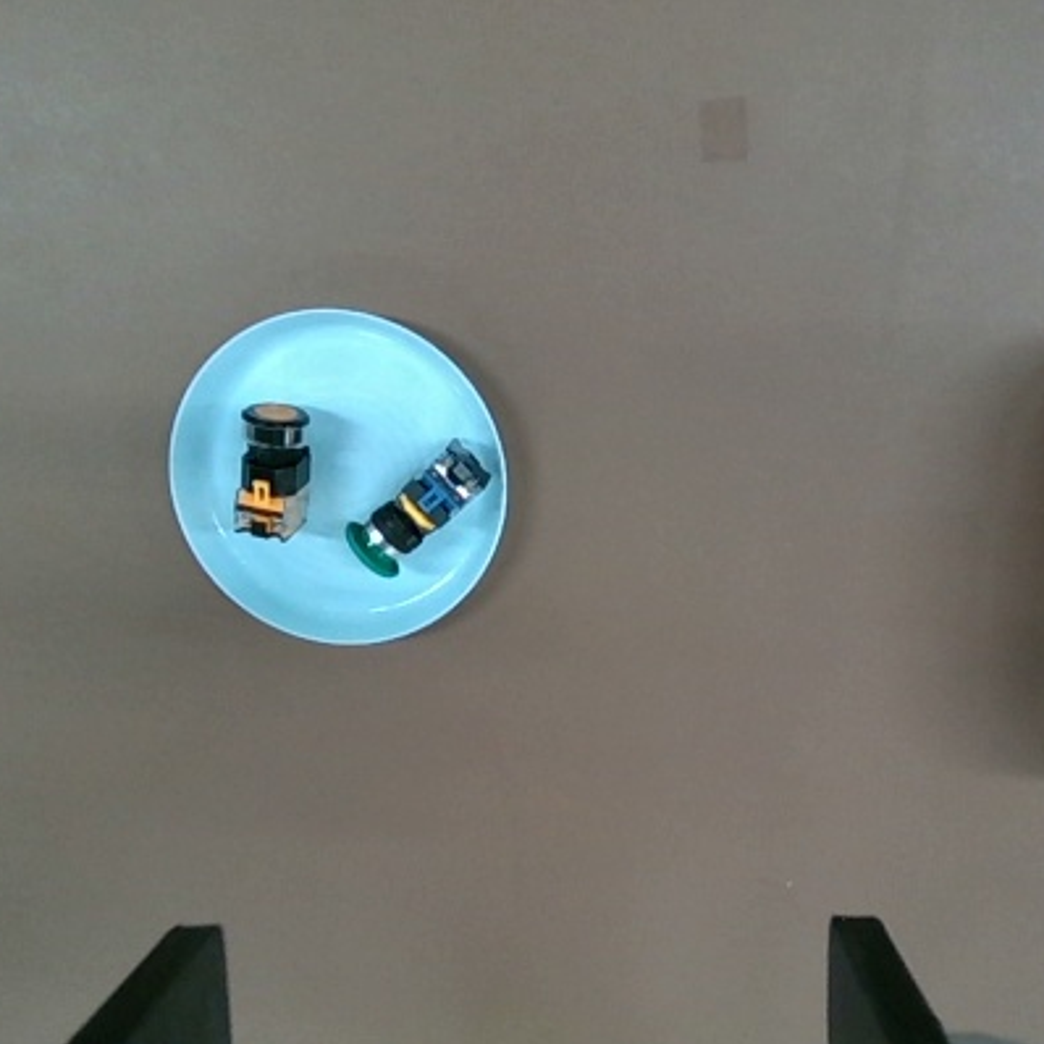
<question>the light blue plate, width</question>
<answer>0.184 m</answer>
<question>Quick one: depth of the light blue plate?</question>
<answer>0.551 m</answer>
